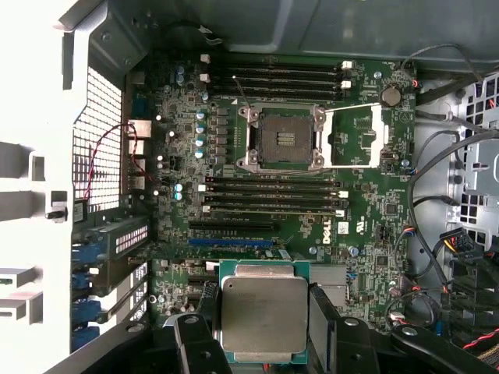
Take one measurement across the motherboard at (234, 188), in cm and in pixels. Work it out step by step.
Real size ≈ 29.4 cm
Opposite edges: (134, 188), (404, 189)
Size in the image = √((404 − 134)² + (189 − 188)²) = 270 px
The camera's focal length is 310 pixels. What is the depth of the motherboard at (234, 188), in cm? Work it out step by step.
Depth = focal length × real size / size in the image = 310 × 29.4 / 270 = 33.8 cm
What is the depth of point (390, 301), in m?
0.346
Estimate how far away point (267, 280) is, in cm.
15.0
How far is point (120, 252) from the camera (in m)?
0.250
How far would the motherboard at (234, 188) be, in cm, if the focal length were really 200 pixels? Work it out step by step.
Depth = focal length × real size / size in the image = 200 × 29.4 / 270 = 21.8 cm
